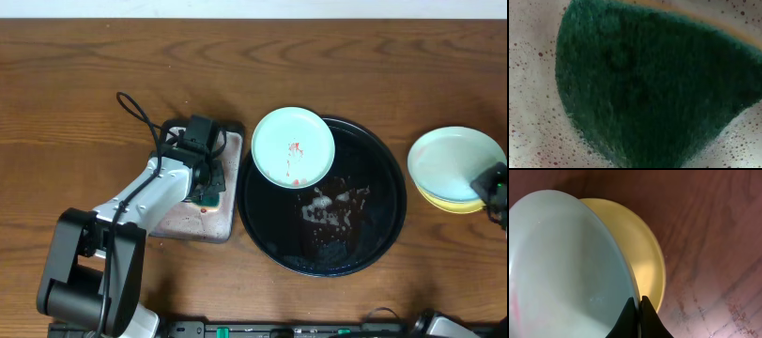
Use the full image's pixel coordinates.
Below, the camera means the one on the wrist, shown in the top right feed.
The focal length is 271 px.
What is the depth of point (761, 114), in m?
0.094
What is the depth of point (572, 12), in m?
0.083
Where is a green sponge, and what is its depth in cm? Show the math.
Pixel: (655, 101)
Endpoints: (560, 27), (706, 145)
Size in the image = √((706 − 560)² + (145 − 27)²) = 188 px
Real size ≈ 6.0 cm
Distance = focal length × real size ÷ size in the image = 271 × 6.0 ÷ 188 = 8.6 cm
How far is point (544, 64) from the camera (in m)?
0.091
